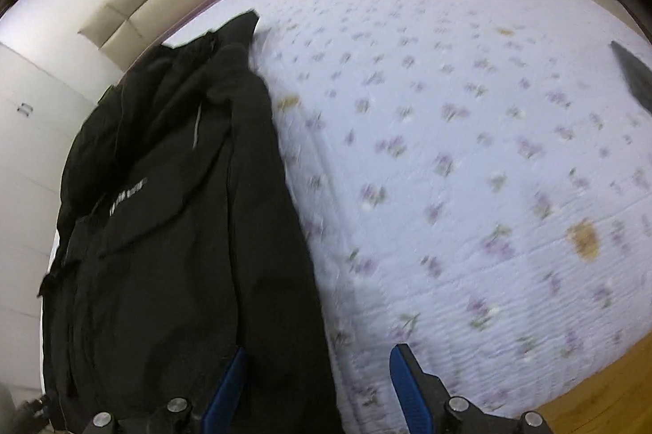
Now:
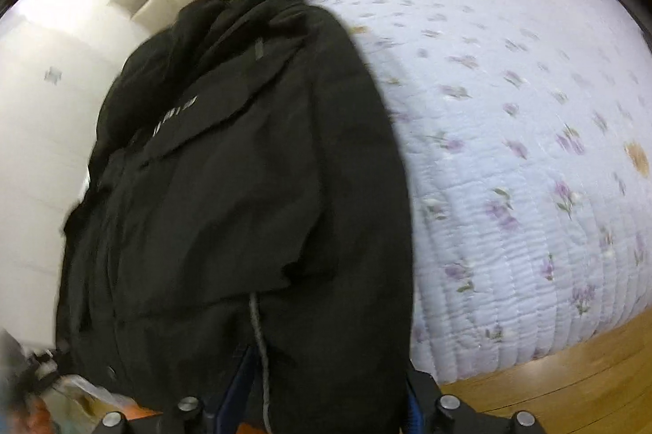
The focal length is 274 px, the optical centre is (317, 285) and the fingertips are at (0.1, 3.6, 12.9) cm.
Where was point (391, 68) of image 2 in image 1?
[316, 161]
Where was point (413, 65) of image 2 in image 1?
[338, 156]
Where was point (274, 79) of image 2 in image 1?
[203, 179]
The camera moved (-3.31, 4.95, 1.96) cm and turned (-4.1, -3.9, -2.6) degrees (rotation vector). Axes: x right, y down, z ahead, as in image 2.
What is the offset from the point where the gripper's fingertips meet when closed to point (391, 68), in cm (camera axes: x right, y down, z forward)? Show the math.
In image 1: (316, 161)
Lens distortion: too large to triangulate
Estimated depth ≈ 12.3 cm
Right of the camera ≈ 4.5 cm
Down from the camera ≈ -13.2 cm
From the fingertips = (right, down, depth) − fingertips = (4.5, -13.2, 12.3) − (0.1, 3.6, 12.9) = (4.4, -16.8, -0.6) cm
Between the fingers? no
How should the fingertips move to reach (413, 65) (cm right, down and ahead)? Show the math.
In image 1: (338, 156)
Lens distortion: too large to triangulate
Estimated depth ≈ 11.6 cm
Right of the camera ≈ 5.7 cm
Down from the camera ≈ -13.0 cm
From the fingertips = (right, down, depth) − fingertips = (5.7, -13.0, 11.6) − (0.1, 3.6, 12.9) = (5.6, -16.6, -1.3) cm
Between the fingers? no
